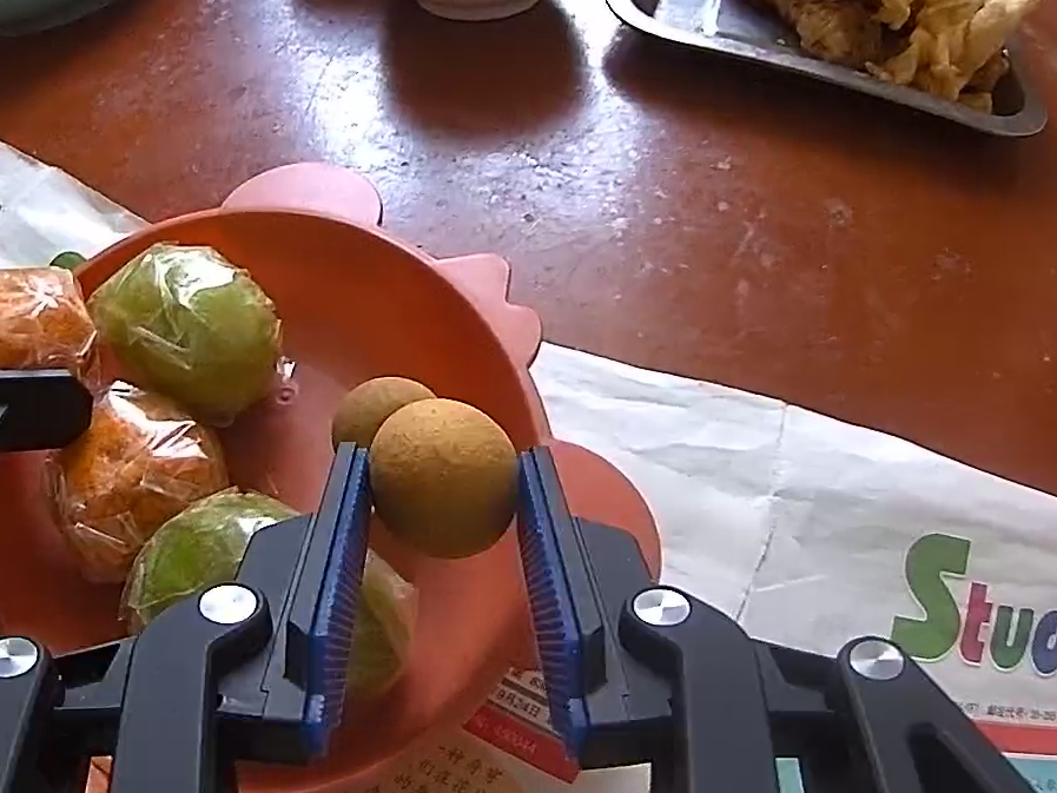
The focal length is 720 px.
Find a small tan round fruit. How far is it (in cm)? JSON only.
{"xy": [440, 457], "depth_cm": 11.3}
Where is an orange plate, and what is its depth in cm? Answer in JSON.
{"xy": [362, 303], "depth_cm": 19.1}
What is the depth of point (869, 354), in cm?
18.2
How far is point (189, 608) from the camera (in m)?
0.07
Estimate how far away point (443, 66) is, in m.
0.29
